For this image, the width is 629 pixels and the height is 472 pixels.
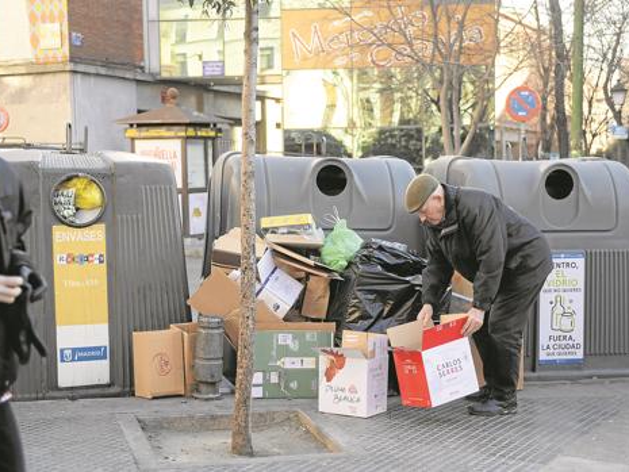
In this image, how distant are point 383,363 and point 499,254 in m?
0.95

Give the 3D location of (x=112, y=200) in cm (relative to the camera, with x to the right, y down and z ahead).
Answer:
(-129, -22, 568)

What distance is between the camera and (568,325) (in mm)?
6391

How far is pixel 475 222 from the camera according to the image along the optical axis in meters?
5.26

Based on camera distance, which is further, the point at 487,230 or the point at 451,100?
the point at 451,100

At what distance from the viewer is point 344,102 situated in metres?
22.2

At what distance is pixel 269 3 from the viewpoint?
17.1ft

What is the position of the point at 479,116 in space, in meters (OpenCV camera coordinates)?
(3.16, -2.28, 17.34)

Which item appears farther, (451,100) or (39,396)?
(451,100)

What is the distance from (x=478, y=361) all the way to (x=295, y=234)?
1.46m

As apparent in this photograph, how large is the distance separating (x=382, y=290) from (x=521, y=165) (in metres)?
1.52

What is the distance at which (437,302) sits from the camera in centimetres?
558

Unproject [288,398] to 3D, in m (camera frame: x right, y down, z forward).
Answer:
(-0.16, 1.04, 5.74)

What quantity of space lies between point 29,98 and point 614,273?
55.0ft

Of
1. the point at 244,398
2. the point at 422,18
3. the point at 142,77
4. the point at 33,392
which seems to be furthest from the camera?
the point at 142,77

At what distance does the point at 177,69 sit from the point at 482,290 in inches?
724

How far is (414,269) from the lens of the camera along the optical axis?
19.9 feet

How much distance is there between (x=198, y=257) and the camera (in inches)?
604

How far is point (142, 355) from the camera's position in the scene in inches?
223

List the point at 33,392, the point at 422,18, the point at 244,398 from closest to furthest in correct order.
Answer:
1. the point at 244,398
2. the point at 33,392
3. the point at 422,18

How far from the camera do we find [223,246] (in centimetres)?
598

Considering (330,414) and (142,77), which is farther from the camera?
(142,77)

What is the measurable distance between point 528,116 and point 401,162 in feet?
18.2
